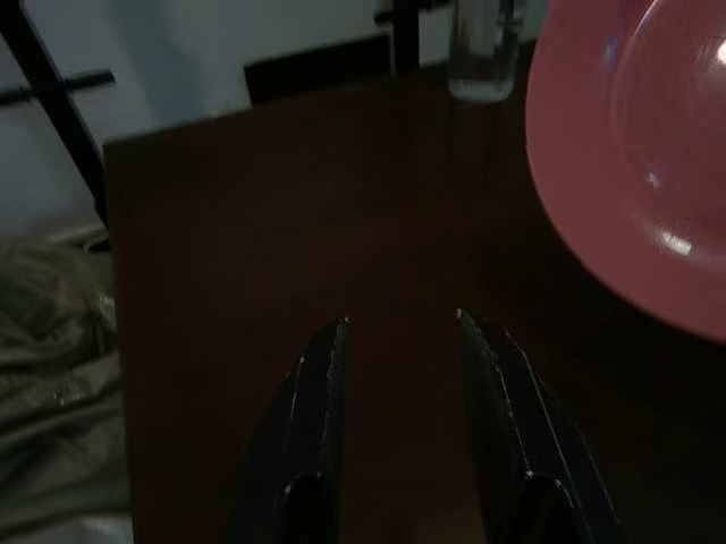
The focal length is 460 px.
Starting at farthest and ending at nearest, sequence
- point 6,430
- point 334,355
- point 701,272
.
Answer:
point 6,430 > point 701,272 > point 334,355

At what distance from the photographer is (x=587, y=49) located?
0.247 m

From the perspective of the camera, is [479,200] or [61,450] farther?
[61,450]

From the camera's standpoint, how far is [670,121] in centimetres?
23.4

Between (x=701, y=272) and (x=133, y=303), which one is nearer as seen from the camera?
(x=701, y=272)

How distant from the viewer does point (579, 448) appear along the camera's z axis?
7.0cm

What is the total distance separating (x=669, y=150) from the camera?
0.766ft

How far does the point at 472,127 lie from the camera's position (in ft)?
1.476

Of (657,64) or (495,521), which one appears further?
(657,64)

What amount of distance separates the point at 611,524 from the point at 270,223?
1.065 feet

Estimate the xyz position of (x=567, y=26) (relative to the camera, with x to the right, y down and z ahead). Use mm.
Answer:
(106, -131, 246)

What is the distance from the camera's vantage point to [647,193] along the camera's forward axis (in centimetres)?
23.8

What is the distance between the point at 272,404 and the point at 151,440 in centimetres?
19.0

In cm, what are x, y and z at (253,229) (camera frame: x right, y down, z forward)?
(-8.9, -3.3, 35.6)

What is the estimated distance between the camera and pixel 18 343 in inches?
26.40

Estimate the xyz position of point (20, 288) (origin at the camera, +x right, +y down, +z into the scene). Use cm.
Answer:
(-57.1, 2.7, 75.1)

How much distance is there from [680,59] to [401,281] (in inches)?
7.41

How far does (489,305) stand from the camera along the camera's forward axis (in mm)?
276

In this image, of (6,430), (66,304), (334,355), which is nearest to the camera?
(334,355)

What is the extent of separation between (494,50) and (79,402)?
667 millimetres

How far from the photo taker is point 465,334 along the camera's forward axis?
0.342 feet

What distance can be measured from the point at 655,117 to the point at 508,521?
0.240 metres

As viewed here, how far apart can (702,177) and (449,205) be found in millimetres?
164
